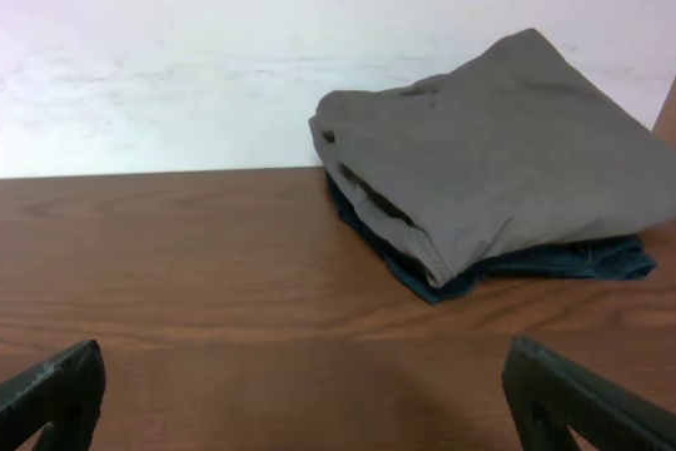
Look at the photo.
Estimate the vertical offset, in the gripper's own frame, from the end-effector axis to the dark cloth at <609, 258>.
Down: 11.4 centimetres.
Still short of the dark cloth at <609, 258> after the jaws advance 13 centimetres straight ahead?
Yes.
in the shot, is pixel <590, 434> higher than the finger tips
No.
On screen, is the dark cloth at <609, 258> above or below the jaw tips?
Above.
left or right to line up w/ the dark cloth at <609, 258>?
right
